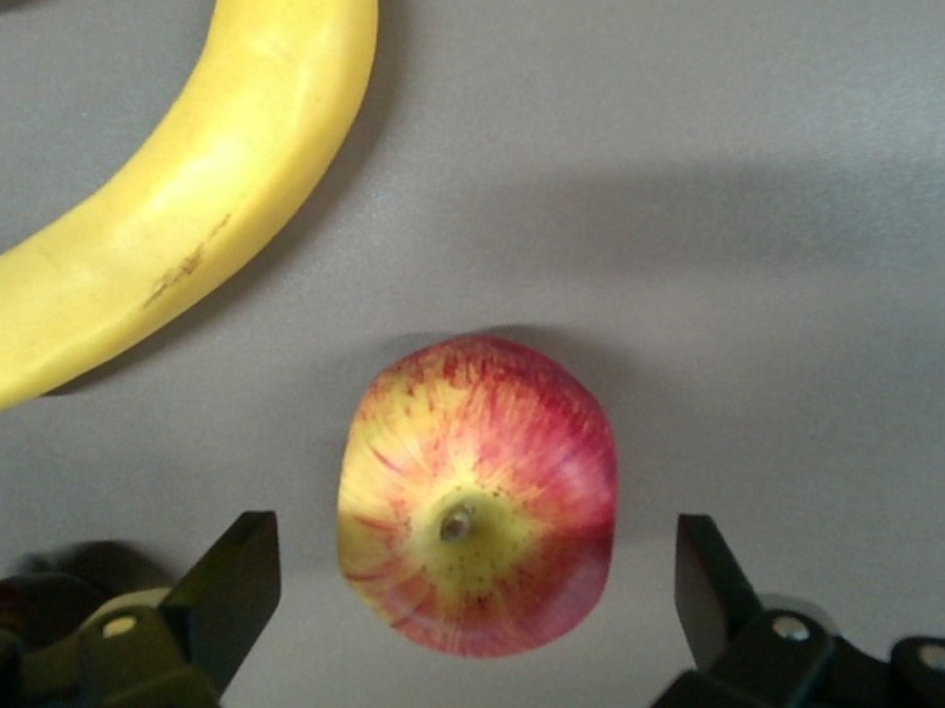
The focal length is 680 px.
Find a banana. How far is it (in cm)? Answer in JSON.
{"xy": [183, 168], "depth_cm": 15.9}
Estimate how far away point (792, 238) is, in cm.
19.5
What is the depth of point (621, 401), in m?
0.202
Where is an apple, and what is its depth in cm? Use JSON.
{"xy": [476, 494], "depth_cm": 14.3}
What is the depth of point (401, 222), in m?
0.197
